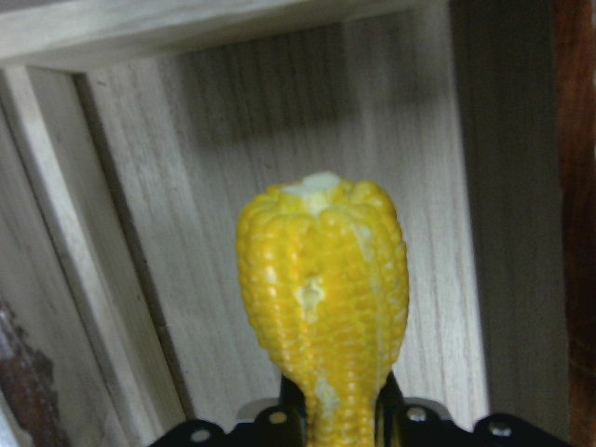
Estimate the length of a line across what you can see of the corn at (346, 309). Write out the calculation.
True size ≈ 4.5 cm
Edge pixels: (248, 317), (407, 305)
Size in the image = sqrt((407 - 248)^2 + (317 - 305)^2) = 159 px
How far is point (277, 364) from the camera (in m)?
0.123
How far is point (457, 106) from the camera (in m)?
0.176
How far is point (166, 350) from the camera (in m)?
0.178
